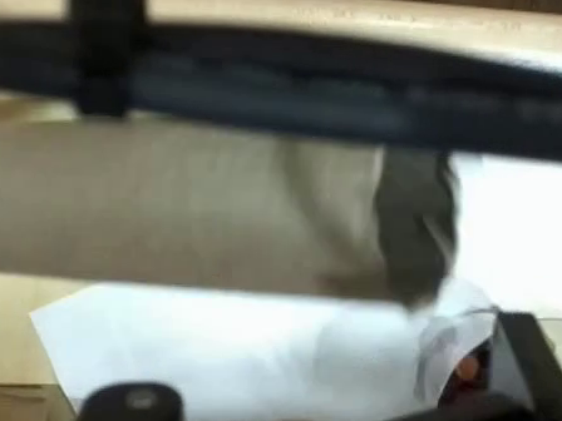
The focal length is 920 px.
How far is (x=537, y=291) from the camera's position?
41.6 cm

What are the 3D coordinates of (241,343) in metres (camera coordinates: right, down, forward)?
(-0.017, 0.058, 0.393)

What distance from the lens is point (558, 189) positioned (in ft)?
1.344

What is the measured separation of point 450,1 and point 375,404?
33.95 inches

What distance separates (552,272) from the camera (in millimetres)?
416

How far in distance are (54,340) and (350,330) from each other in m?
0.125

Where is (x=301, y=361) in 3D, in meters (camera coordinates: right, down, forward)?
(0.009, 0.066, 0.398)

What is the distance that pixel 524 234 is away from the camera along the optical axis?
0.409 metres

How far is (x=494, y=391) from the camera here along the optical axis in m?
0.137

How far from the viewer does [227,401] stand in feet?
1.301

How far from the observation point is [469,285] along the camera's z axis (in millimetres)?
405

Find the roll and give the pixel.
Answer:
(31, 202)

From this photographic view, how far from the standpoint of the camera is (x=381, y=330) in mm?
401
